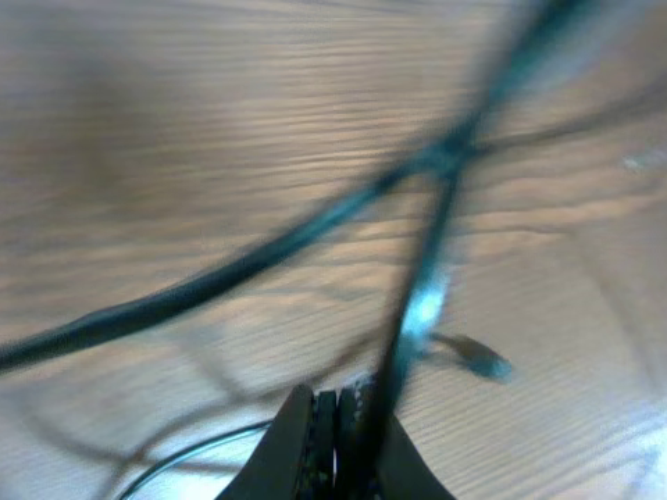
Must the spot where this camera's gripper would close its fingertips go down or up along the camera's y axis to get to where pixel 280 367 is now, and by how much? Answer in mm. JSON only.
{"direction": "down", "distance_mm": 32}

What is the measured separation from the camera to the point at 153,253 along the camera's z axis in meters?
0.238

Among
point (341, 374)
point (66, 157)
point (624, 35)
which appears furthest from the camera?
point (624, 35)

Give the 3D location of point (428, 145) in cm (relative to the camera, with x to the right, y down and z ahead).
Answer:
(6.7, -7.4, 31.8)

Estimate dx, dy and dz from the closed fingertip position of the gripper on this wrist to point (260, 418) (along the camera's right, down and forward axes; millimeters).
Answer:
(-39, 57, 148)

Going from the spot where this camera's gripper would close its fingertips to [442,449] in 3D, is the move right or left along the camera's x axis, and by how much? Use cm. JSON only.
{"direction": "right", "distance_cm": 6.8}

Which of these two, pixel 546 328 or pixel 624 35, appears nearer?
pixel 546 328

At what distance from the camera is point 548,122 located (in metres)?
0.368

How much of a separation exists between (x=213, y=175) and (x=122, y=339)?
100mm

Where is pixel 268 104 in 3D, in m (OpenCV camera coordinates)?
(-0.040, -0.089, 0.278)

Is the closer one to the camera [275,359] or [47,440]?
[47,440]

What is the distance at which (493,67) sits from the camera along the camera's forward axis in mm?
356

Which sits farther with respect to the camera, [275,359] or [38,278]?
[275,359]

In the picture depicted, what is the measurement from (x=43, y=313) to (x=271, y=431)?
0.626 feet

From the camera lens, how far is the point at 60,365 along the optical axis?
0.213m

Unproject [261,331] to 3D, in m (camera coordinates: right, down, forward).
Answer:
(-0.040, 0.045, 0.252)

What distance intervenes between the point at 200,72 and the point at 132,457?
0.211 meters

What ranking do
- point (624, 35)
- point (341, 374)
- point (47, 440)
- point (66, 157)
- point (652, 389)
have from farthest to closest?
1. point (624, 35)
2. point (652, 389)
3. point (341, 374)
4. point (66, 157)
5. point (47, 440)

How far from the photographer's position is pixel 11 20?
232 millimetres

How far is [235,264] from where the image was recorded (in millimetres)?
253

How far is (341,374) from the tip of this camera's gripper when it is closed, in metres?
0.174

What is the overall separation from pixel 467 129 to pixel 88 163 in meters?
0.252

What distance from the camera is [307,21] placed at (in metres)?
0.299

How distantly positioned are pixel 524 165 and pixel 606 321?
139 millimetres

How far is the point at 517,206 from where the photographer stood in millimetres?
339

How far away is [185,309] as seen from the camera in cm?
23.9

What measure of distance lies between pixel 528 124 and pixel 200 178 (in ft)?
0.856
